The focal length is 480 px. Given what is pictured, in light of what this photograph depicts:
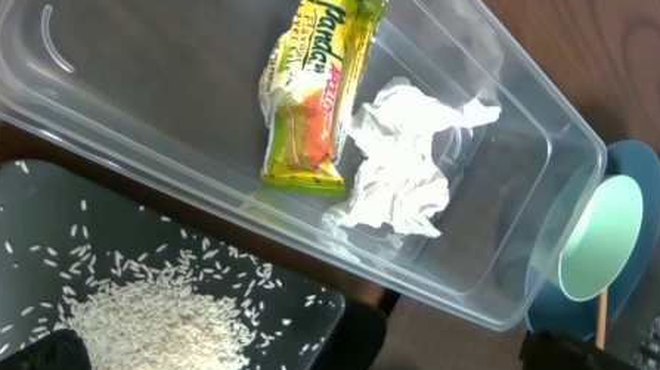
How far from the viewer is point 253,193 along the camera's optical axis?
29.4 cm

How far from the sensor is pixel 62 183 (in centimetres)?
23.8

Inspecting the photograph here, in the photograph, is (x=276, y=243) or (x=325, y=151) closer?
(x=325, y=151)

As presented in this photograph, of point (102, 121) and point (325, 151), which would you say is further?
point (325, 151)

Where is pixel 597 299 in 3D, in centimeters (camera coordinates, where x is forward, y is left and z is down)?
(50.4, -27.3, 11.8)

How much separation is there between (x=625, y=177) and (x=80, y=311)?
441 millimetres

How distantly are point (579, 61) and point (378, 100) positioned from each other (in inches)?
9.69

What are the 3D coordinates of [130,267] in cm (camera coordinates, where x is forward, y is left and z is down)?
(26.8, 11.4, 4.7)

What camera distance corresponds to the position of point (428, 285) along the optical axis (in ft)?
0.962

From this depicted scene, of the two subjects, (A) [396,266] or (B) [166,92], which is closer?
(B) [166,92]

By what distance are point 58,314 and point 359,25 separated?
22.5 centimetres

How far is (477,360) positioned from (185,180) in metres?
0.364

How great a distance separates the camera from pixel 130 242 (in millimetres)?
264

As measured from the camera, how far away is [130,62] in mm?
240

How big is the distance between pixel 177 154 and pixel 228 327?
0.125 metres

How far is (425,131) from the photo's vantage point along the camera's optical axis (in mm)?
314

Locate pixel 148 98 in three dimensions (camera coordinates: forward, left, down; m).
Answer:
(0.249, 0.097, -0.046)

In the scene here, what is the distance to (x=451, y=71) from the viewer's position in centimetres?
32.4

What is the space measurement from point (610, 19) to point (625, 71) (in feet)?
0.201

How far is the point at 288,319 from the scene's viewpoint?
342 millimetres

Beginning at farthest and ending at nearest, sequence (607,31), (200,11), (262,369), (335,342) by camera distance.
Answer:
1. (607,31)
2. (335,342)
3. (262,369)
4. (200,11)

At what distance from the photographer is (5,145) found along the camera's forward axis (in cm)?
22.2

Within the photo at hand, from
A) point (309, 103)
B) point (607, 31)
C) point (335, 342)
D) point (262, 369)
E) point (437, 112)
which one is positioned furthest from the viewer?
point (607, 31)
